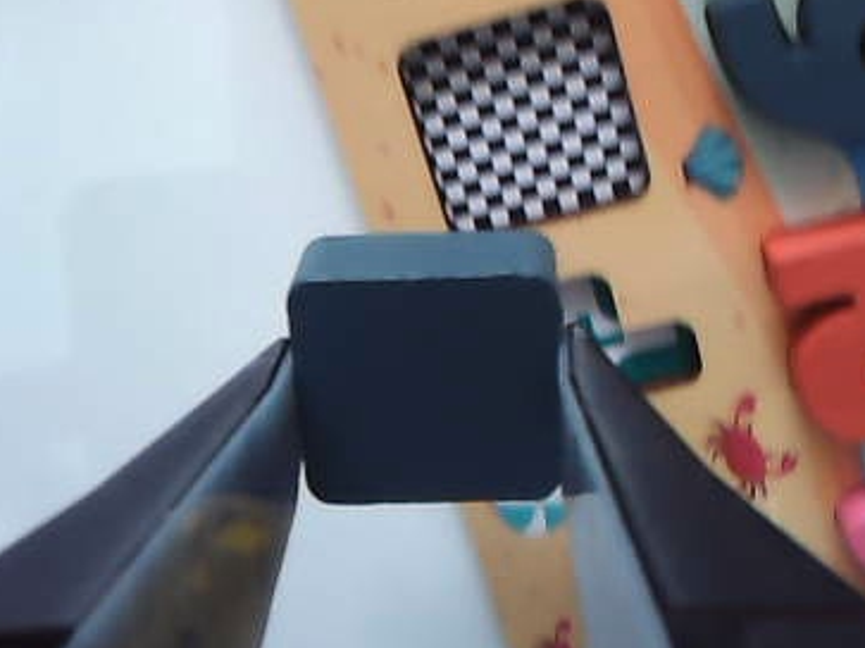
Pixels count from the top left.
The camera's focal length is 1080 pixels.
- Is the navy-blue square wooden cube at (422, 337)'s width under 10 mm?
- no
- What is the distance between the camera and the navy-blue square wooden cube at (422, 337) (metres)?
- The navy-blue square wooden cube at (422, 337) sits about 0.112 m away.
